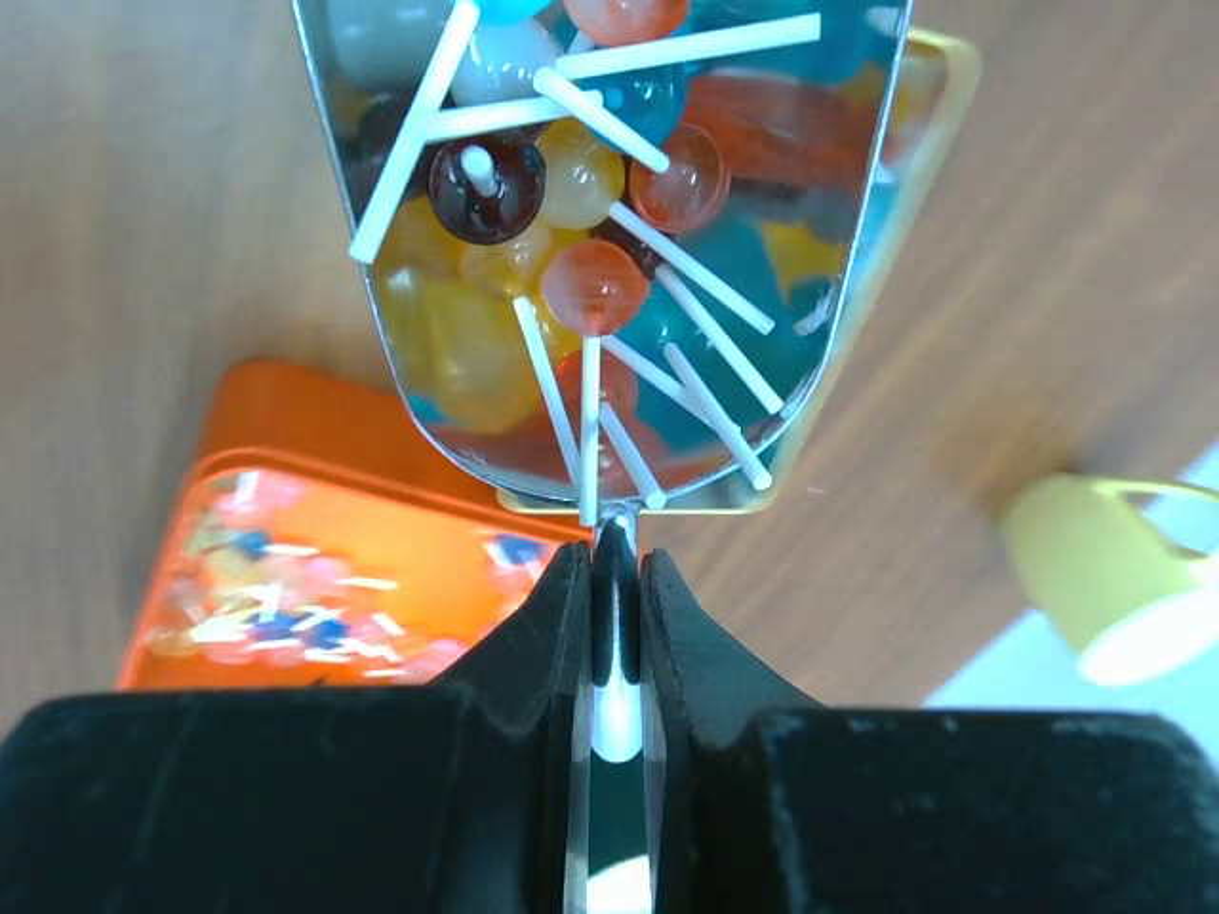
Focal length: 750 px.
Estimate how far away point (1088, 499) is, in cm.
42.8
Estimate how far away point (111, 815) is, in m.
0.031
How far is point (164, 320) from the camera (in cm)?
26.3
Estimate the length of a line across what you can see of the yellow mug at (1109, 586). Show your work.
Actual size ≈ 11.6 cm
Opposite edges: (1109, 478), (1109, 684)
Apparent size = 684 - 478 = 206 px
